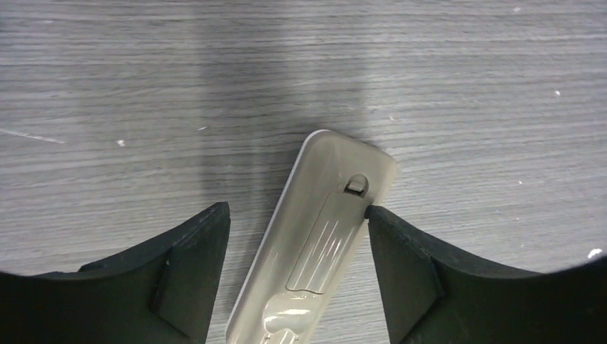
Prompt: Need depth of the surface at [580, 142] from the camera.
[A] 90mm [B] 182mm [C] 64mm [D] 128mm
Response: [B]

Prompt: For the surface at [204, 82] and the surface at [392, 305], which is farther from the camera?
[A] the surface at [392, 305] [B] the surface at [204, 82]
Response: [B]

Prompt: Find the real distance, not the image one, between the surface at [243, 276] and the surface at [15, 217].
[A] 113mm [B] 322mm [C] 544mm [D] 191mm
Response: [A]

Prompt: Figure out whether the surface at [243, 276] or the surface at [377, 201] is nearer the camera.
[A] the surface at [377, 201] [B] the surface at [243, 276]
Response: [A]

Prompt: the depth at the surface at [348, 234]?
[A] 151mm [B] 238mm [C] 375mm [D] 96mm
Response: [A]

Prompt: Find the distance between the surface at [15, 217] and the camera.
[A] 143mm [B] 210mm [C] 308mm [D] 98mm
Response: [A]

